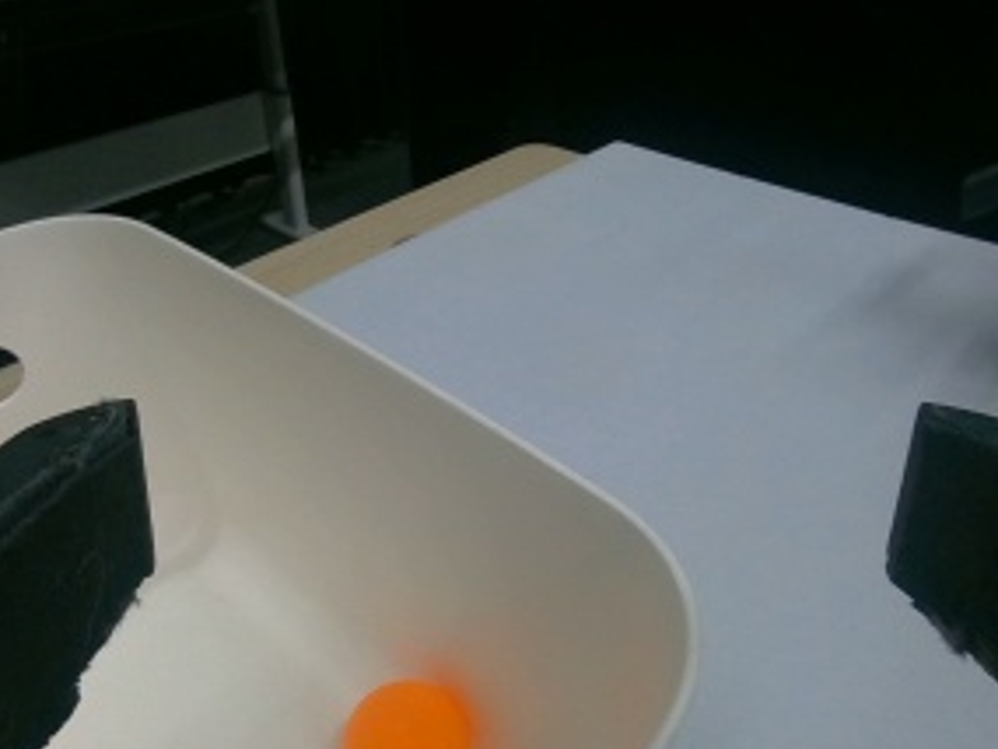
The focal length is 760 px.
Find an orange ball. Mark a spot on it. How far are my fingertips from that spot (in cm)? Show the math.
Where the fingertips would meet: at (516, 428), depth ≈ 11.4 cm
Orange ball: at (407, 740), depth ≈ 23.7 cm
Ahead = object depth − fingertip depth = 23.7 − 11.4 = 12.3 cm
Right of the fingertips ≈ -2.3 cm
Down from the fingertips ≈ 10.6 cm
Total distance = √(ahead² + right² + down²) = √(12.3² + (-2.3)² + 10.6²) = 16.4 cm
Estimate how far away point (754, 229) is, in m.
0.59
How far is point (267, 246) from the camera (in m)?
2.05
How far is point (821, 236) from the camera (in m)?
0.58
